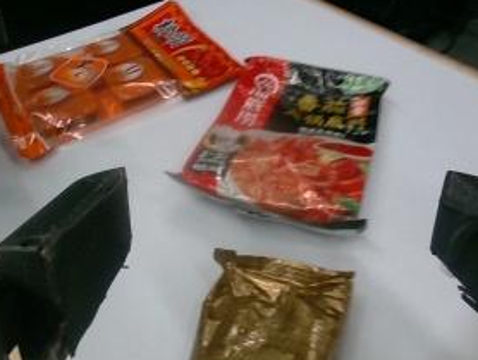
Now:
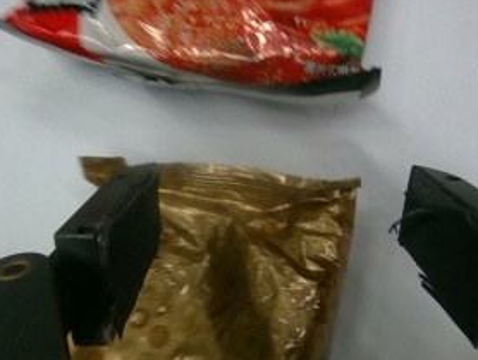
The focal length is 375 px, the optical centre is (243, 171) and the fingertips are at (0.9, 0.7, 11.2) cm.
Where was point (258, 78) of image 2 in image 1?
[305, 218]
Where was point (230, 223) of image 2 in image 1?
[288, 289]
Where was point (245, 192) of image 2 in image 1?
[295, 275]
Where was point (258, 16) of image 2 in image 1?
[307, 187]
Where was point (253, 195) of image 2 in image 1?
[300, 277]
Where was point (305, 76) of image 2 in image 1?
[328, 219]
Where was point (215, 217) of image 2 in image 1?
[281, 286]
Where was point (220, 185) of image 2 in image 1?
[283, 270]
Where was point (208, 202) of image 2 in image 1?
[276, 279]
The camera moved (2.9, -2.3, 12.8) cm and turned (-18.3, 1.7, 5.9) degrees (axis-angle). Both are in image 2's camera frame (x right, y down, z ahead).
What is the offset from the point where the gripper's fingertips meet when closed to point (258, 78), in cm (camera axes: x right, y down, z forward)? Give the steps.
In image 1: (305, 218)
Lens distortion: small
Without the rotation = (305, 218) rotated by (18.3, -1.7, -5.9) degrees = (293, 91)
Parallax in x = 293 - 258 = 35 px
Pixels from centre = 293 - 243 = 50 px
Depth = (focal length * move right - pixels from centre * move ahead) / parallax = (375 * 2.9 - 50 * 12.8) / 35 = (1087.5 - 640) / 35 = 447.5 / 35 = 12.8 cm
Right of the camera = (x - centre x) * depth / focal length = (258 - 243) * 12.8 / 375 = 0.5 cm
Down from the camera = (y - centre y) * depth / focal length = (78 - 171) * 12.8 / 375 = -3.2 cm
From the fingertips = (right, down, depth) - fingertips = (0.5, -3.2, 12.8) - (0.9, 0.7, 11.2) = (-0.4, -3.9, 1.6) cm
Between the fingers? no
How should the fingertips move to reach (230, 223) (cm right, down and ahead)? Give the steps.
In image 1: (288, 289)
Lens distortion: small
Without the rotation = (288, 289) rotated by (18.3, -1.7, -5.9) degrees = (280, 161)
Parallax in y = 161 - 223 = -62 px
Pixels from centre = 161 - 171 = -10 px
Depth = (focal length * move down - pixels from centre * move ahead) / parallax = (375 * (-2.3) - (-10) * 12.8) / (-62) = (-862.5 - (-128)) / (-62) = -734.5 / (-62) = 11.8 cm
Right of the camera = (x - centre x) * depth / focal length = (230 - 243) * 11.8 / 375 = -0.4 cm
Down from the camera = (y - centre y) * depth / focal length = (223 - 171) * 11.8 / 375 = 1.6 cm
From the fingertips = (right, down, depth) - fingertips = (-0.4, 1.6, 11.8) - (0.9, 0.7, 11.2) = (-1.3, 0.9, 0.6) cm
Between the fingers? maybe
